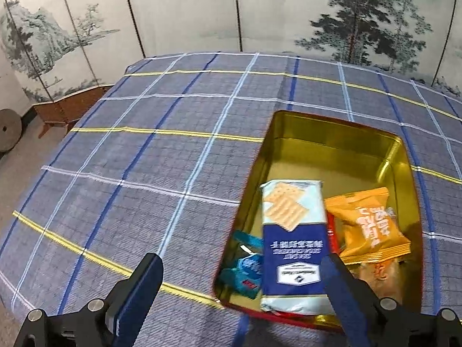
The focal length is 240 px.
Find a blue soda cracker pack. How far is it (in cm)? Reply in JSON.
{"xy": [295, 239], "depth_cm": 17.5}
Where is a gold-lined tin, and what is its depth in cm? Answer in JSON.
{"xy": [335, 141], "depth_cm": 29.5}
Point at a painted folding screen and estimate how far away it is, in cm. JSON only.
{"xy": [281, 1], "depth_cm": 71.1}
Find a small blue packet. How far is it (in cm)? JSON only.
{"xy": [245, 271], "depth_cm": 19.1}
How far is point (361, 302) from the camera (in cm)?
7.2
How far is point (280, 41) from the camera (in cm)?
87.3
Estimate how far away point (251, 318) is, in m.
0.191
